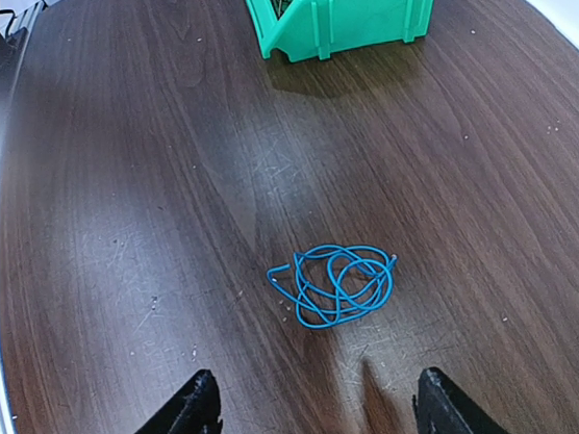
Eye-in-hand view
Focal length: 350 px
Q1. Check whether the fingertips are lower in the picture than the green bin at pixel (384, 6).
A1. Yes.

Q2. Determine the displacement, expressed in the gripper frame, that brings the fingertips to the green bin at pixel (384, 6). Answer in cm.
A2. Right: 6.3 cm, up: 13.5 cm, forward: 26.5 cm.

